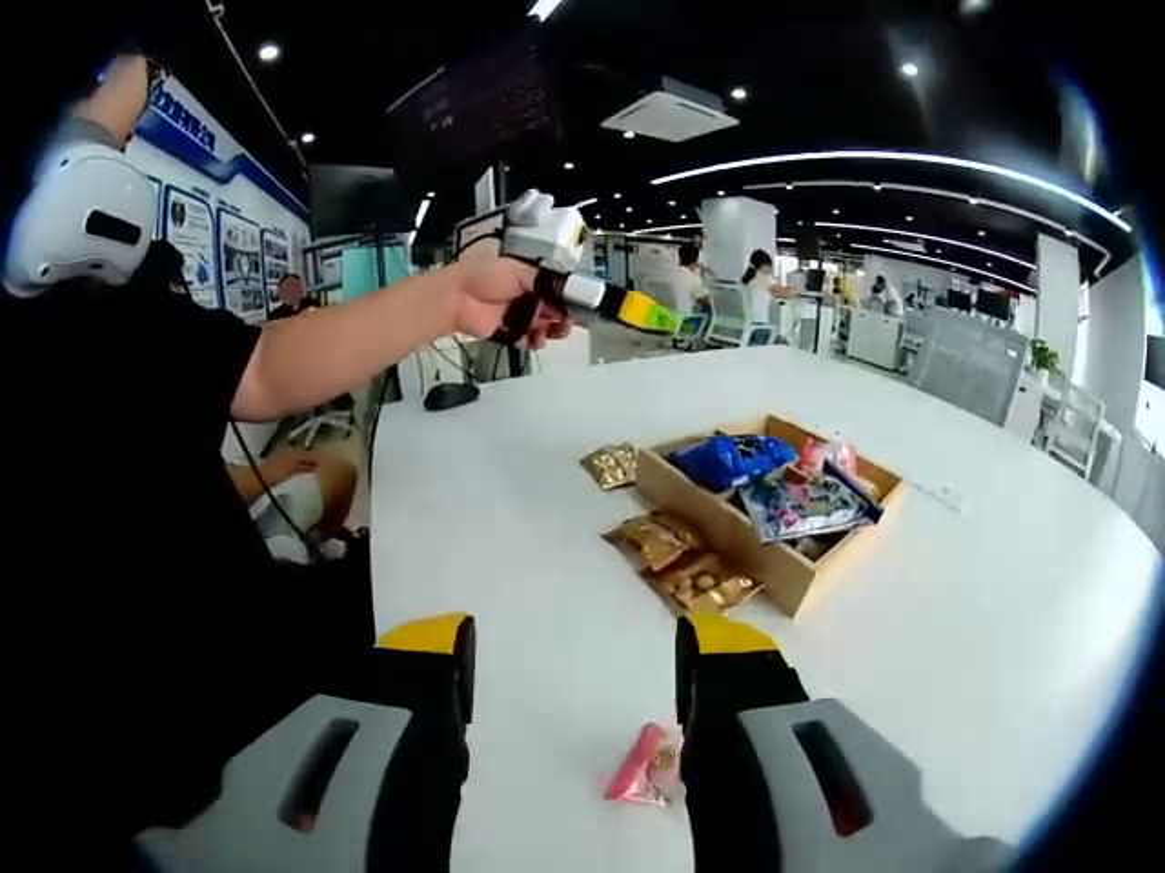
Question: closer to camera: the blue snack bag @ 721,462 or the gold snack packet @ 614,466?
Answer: The blue snack bag

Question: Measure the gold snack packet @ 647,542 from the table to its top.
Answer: 17 mm

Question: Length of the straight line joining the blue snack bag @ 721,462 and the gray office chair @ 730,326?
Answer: 3006 mm

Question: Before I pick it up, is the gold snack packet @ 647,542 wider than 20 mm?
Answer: Yes

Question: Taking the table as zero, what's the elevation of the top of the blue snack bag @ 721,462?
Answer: 81 mm

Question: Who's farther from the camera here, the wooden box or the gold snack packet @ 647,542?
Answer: The gold snack packet

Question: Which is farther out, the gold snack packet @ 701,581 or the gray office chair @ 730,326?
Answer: The gray office chair

